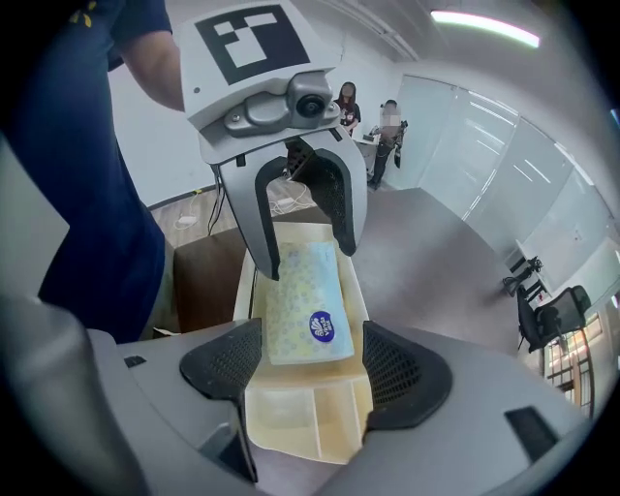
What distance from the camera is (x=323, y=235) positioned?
195mm

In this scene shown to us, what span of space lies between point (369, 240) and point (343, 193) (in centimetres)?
26.9

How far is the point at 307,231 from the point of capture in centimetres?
19.2

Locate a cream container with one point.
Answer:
(310, 413)

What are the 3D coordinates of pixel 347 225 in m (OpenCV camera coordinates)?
(0.033, -0.022, 0.132)

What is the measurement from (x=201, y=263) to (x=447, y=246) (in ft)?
2.374

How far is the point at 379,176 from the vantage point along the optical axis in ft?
8.020

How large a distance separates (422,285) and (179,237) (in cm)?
185.0

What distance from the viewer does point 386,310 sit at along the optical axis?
0.815ft

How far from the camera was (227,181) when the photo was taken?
0.337 ft

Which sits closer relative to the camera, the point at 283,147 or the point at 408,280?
the point at 283,147

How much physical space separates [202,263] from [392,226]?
20.32 inches

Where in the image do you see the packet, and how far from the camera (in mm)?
[305, 300], 131 mm

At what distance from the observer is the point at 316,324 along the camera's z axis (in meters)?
0.118

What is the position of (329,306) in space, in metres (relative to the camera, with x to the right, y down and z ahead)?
(0.017, 0.054, 0.129)

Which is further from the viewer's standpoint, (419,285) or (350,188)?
(419,285)

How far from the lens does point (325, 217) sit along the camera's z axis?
15.75 inches

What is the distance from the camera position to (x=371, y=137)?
7.699ft

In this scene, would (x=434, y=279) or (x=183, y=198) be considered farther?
(x=183, y=198)
